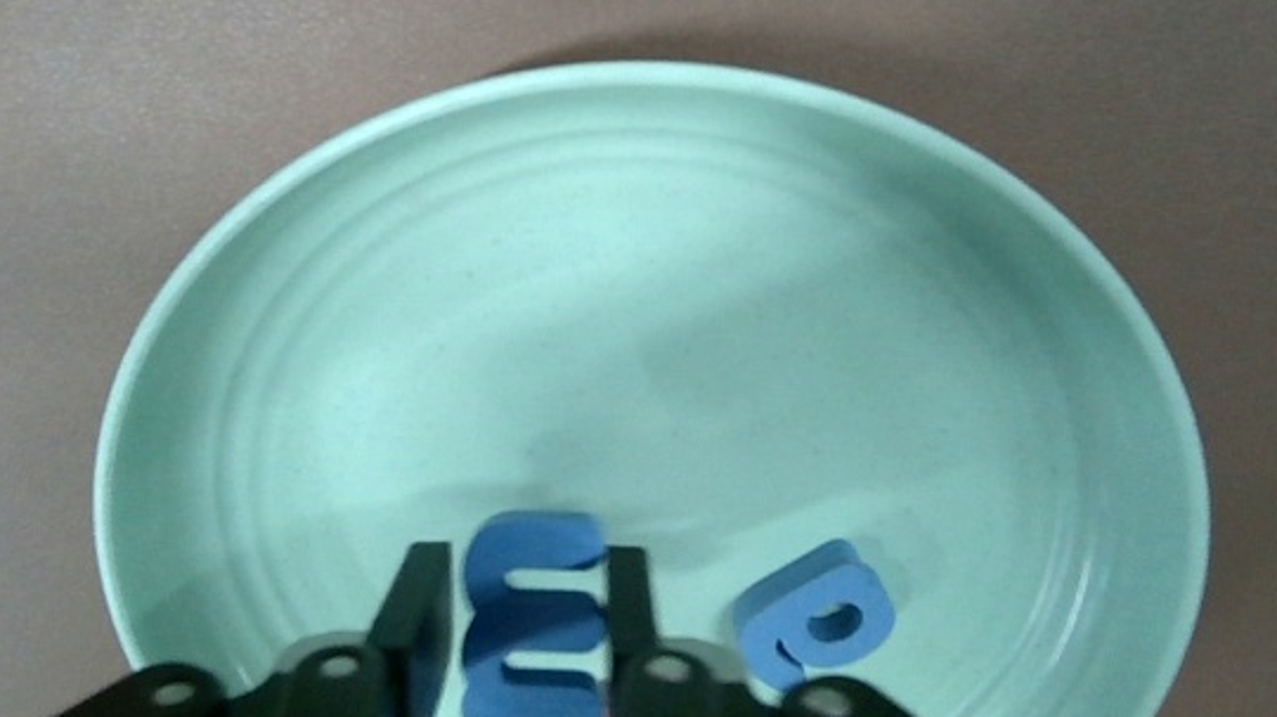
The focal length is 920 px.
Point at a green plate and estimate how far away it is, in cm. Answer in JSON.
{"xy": [734, 315], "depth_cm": 17.0}
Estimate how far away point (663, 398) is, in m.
0.177
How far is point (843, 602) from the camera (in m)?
0.184
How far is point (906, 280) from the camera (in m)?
0.163
